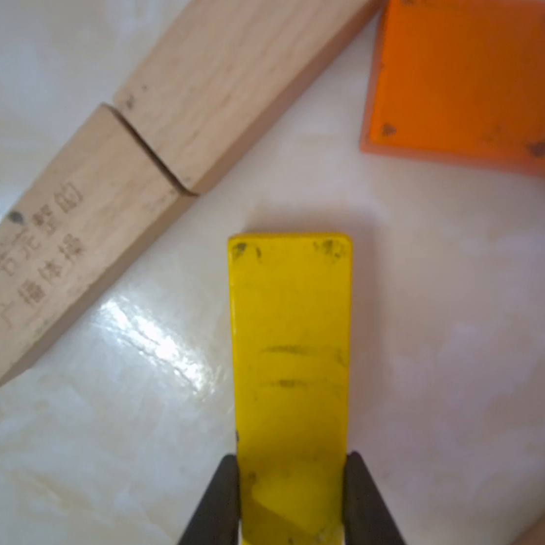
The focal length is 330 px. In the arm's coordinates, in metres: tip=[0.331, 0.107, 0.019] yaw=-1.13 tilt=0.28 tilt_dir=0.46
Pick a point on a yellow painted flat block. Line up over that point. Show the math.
Yellow painted flat block: pixel (290, 357)
Spot straight below the gripper: (284, 474)
Gap right in the picture: about 0.001 m
Gap up in the picture: about 0.036 m
Picture right, in the arm's axes = (cos(yaw), sin(yaw)) = (cos(-1.13), sin(-1.13)) = (0.427, -0.904)
Picture up, in the arm's axes = (-sin(yaw), cos(yaw)) = (0.904, 0.427)
Move = gap right * picture right + gap up * picture up = 0.001 * (0.427, -0.904) + 0.036 * (0.904, 0.427) = (0.033, 0.014) m
Goal = tip + move = (0.331, 0.107) + (0.033, 0.014) = (0.364, 0.121) m
Length of the move = sqrt(0.033^2 + 0.014^2) = 0.036 m
Lined up to begin with (within 0.02 m)? 0.036 >= 0.02, so no
